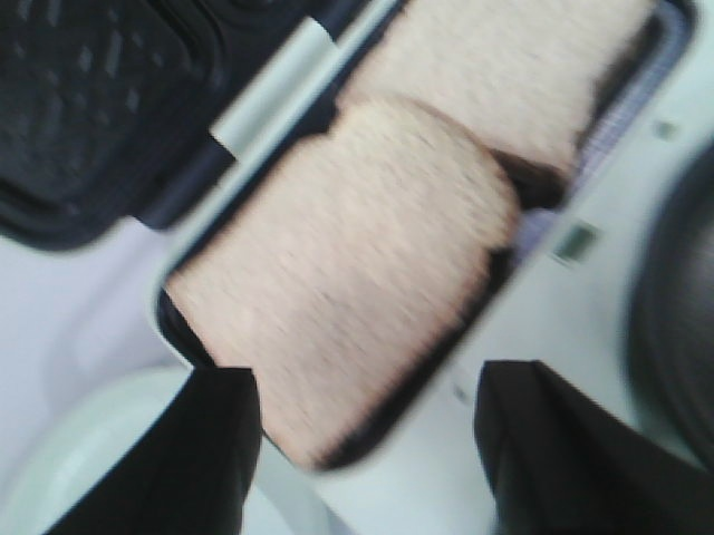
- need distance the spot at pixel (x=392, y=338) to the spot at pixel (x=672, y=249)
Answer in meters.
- 0.100 m
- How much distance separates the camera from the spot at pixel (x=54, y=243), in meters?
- 0.242 m
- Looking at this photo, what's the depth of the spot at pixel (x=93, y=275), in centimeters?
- 34.3 cm
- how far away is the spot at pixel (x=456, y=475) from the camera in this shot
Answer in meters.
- 0.187 m
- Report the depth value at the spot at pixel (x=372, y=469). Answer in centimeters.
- 19.6 cm
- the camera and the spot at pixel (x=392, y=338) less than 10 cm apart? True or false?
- False
